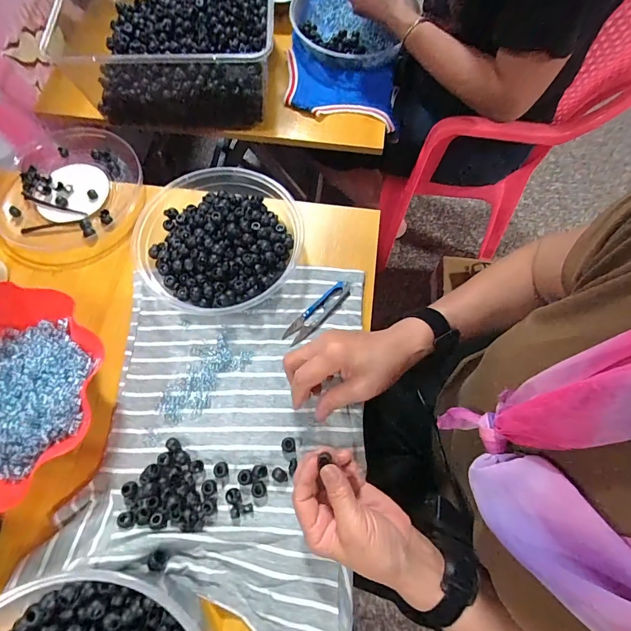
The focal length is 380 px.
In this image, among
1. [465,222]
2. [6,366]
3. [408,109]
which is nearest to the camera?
[6,366]

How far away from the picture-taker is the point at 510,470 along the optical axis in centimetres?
27.1

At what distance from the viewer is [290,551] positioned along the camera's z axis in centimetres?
37.4

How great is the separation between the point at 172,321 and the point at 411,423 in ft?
1.153

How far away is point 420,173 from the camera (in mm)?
762

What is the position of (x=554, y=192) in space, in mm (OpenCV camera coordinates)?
(761, -390, 1214)

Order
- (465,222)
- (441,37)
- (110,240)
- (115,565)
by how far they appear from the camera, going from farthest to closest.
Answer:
(465,222)
(441,37)
(110,240)
(115,565)

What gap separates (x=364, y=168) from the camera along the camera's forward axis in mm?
844

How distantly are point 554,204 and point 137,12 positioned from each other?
1198mm

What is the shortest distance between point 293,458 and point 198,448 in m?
0.102

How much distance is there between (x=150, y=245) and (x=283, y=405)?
261 mm

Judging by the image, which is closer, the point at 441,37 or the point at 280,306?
the point at 280,306

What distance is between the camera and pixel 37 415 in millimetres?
376

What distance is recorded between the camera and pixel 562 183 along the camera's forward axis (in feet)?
4.024

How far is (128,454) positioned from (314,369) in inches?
8.85

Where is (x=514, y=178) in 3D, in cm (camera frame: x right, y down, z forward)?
(41.8, -28.9, 80.2)

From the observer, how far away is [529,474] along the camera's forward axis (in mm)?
263

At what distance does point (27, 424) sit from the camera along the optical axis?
37.2 cm

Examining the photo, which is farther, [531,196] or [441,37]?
[531,196]

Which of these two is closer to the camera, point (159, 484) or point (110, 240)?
point (159, 484)

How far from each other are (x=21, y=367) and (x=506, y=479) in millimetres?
466

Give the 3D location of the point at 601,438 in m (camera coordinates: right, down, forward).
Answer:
(0.173, 0.074, 0.231)

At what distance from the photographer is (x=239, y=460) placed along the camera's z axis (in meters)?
0.405
